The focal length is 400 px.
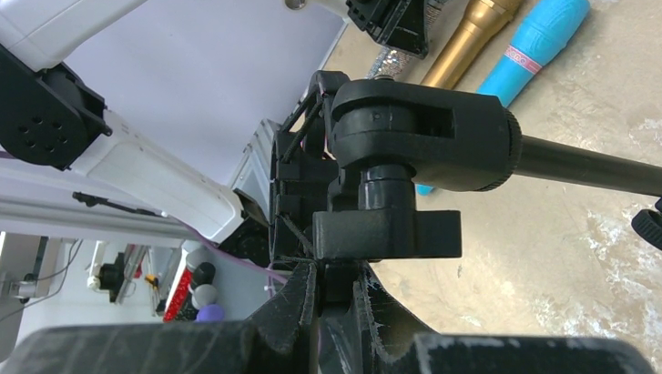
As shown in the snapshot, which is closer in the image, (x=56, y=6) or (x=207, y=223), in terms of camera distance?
(x=56, y=6)

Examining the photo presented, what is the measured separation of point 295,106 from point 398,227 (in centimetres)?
73.6

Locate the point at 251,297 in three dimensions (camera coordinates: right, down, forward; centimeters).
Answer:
(-14.3, 19.9, 71.4)

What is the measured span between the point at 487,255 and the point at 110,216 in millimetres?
766

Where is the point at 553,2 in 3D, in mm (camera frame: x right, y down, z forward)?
(192, -160, 337)

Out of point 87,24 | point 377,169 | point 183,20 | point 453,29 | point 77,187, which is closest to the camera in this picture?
point 377,169

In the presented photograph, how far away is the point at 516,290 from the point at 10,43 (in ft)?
1.533

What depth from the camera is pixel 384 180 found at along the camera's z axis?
0.106 metres

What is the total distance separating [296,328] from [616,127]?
34.8 centimetres

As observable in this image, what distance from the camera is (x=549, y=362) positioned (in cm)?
3.0

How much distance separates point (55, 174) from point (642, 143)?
869 millimetres

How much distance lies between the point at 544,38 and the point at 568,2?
3.3 centimetres

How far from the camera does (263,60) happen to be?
729 mm

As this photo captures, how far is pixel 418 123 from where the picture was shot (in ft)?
0.363

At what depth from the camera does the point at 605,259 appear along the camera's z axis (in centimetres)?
30.4

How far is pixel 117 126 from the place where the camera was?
401 millimetres

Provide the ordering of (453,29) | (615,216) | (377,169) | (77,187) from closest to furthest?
(377,169) → (615,216) → (453,29) → (77,187)

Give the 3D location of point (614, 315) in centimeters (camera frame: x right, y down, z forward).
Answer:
(21.8, 9.9, 29.2)

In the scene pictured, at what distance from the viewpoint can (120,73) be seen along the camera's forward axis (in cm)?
66.5

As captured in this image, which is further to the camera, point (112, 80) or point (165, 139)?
point (165, 139)

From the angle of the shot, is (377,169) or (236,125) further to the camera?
(236,125)

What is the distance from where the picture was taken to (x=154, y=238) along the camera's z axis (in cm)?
89.1

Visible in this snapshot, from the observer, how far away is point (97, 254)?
163.8 cm
